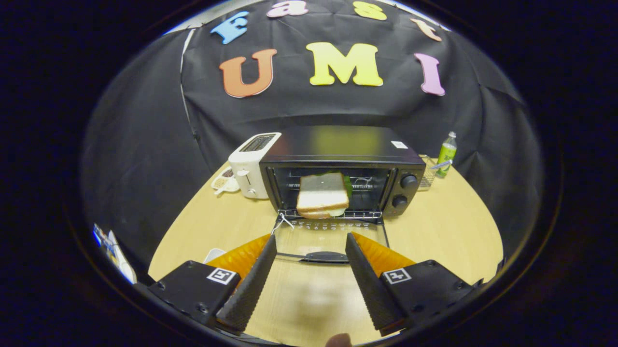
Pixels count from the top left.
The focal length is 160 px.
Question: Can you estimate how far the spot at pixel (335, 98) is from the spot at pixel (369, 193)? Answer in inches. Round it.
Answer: 20in

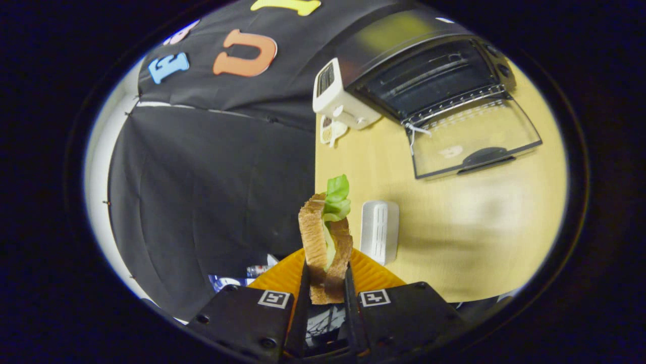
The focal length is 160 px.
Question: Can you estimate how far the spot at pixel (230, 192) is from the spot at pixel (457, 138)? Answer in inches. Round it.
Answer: 38in

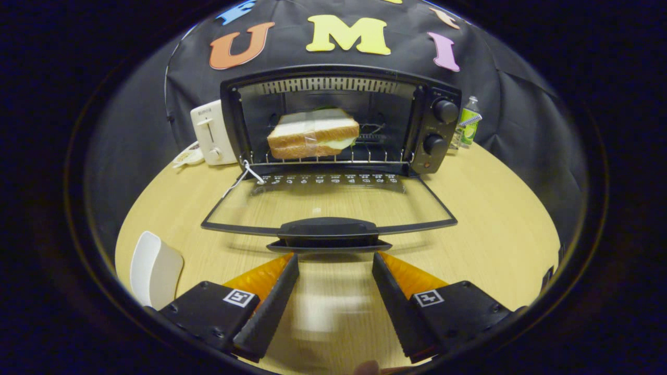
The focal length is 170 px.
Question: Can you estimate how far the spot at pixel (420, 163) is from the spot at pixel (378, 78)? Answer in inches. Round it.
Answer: 6in

